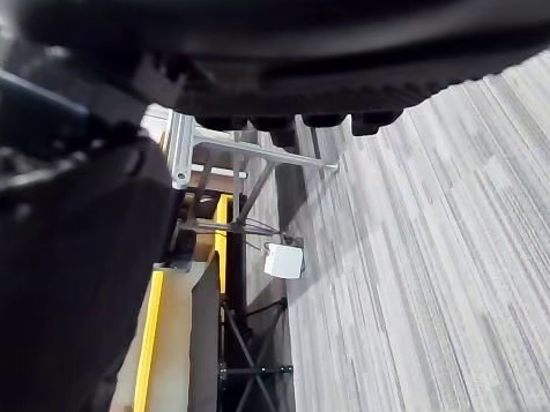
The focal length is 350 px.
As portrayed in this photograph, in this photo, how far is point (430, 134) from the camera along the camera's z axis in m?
1.062

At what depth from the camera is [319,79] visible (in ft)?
0.201

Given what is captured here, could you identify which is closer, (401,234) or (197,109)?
(197,109)

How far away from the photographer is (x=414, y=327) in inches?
41.23

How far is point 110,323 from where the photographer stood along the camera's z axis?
7.3 centimetres

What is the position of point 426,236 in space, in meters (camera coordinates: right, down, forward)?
(0.447, 0.088, 1.038)

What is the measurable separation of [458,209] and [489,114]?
10.00 inches

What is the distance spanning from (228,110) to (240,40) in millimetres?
21

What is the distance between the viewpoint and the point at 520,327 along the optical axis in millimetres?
760

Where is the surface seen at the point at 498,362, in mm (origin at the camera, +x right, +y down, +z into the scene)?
(499, 350, 798)

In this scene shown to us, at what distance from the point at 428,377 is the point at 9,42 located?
3.779 ft

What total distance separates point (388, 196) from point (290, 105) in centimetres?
120.5

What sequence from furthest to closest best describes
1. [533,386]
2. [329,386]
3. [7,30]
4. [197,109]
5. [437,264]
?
[329,386]
[437,264]
[533,386]
[197,109]
[7,30]

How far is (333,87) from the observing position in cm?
6.4

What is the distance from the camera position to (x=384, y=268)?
3.923ft

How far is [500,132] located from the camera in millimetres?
855

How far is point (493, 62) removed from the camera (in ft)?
0.196

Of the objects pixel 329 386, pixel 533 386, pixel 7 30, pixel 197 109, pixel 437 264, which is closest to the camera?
pixel 7 30

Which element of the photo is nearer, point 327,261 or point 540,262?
point 540,262

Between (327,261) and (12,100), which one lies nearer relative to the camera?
(12,100)

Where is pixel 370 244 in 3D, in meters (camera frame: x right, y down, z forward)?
(0.347, 0.138, 1.278)

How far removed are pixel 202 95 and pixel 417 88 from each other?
0.136 feet

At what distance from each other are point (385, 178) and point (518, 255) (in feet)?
1.706
